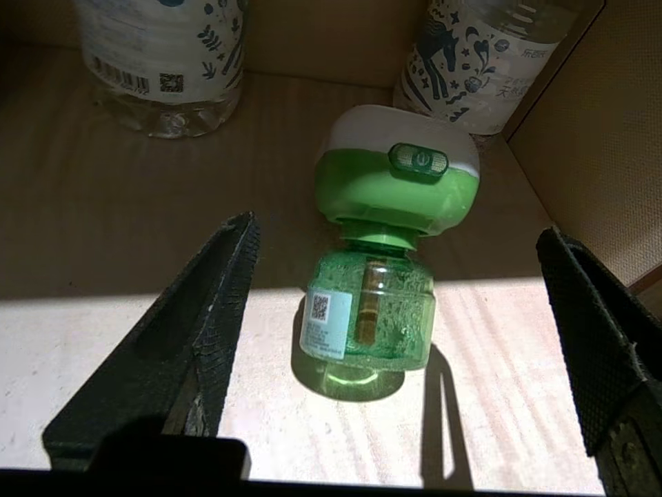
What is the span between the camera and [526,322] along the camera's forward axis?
213mm

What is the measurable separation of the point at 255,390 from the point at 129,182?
0.360 ft

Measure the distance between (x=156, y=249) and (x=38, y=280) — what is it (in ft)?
0.14

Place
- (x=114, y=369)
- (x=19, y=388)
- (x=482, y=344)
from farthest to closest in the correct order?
(x=482, y=344) > (x=19, y=388) > (x=114, y=369)

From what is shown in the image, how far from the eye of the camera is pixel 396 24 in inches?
10.18

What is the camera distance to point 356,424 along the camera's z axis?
16.5 cm

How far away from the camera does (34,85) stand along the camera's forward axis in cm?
22.6

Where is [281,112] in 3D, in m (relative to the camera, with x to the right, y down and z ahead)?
(-0.028, -0.078, 0.258)

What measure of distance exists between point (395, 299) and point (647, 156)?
159mm

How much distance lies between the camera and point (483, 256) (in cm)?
23.2

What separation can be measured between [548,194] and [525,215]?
0.87 inches

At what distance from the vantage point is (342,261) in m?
0.15

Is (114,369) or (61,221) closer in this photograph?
(114,369)

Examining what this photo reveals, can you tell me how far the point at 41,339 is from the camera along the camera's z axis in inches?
6.09

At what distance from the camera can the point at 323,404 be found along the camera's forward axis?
16.7 cm

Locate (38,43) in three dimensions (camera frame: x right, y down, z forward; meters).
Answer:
(-0.152, -0.107, 0.241)

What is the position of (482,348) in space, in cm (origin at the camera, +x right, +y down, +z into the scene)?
(6.9, 4.6, 19.8)

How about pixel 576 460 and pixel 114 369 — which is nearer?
pixel 114 369

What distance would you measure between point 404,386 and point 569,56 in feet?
0.69

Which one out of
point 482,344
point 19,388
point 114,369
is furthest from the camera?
point 482,344

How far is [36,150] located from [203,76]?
8.0cm

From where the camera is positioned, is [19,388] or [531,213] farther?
[531,213]

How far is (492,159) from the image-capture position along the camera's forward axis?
0.29 m
